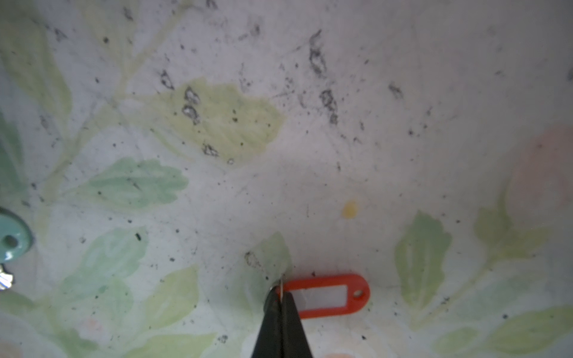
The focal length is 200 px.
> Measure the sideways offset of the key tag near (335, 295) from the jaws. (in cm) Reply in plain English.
Estimate: 2.9 centimeters right.
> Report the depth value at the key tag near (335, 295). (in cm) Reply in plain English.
Somewhere near 10.3 centimeters.
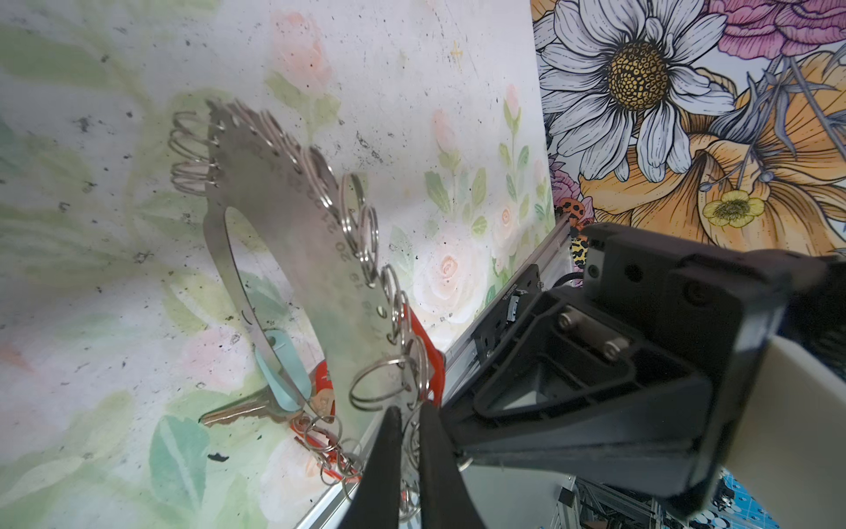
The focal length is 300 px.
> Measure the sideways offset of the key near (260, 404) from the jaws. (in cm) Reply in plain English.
Estimate: 9.4 centimeters left.
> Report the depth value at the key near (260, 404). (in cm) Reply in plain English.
Somewhere near 18.6 centimeters.
